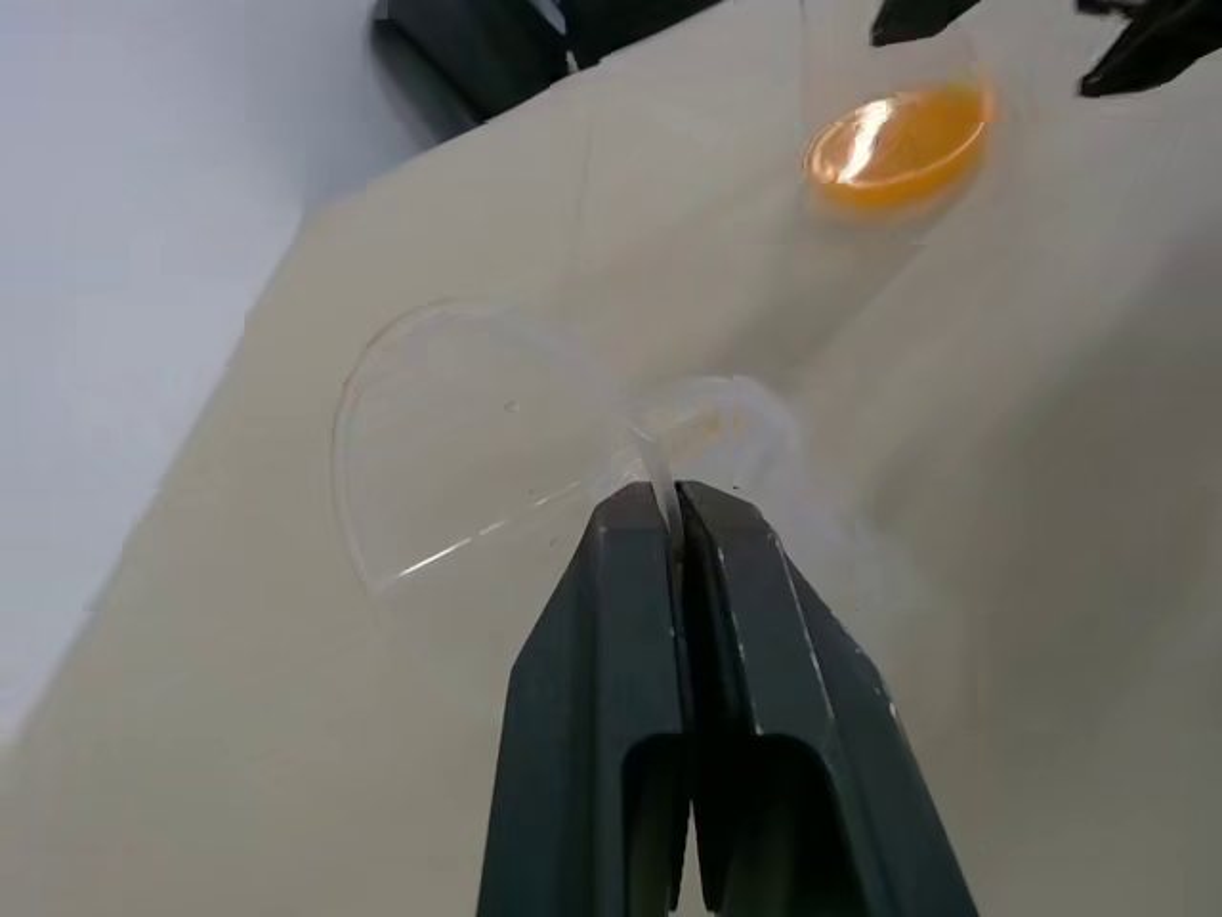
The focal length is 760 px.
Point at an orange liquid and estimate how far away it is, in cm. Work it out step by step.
Position in the image: (898, 146)
Opposite edges: (806, 175), (984, 130)
Span in the image = sqrt((984 - 806)**2 + (175 - 130)**2) = 184 px
Physical span ~ 9.1 cm
Distance from the camera = focal length * physical span / span in the image = 760 * 9.1 / 184 = 37.6 cm
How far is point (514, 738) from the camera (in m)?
0.061
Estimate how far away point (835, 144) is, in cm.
42.2
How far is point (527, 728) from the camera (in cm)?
6.1
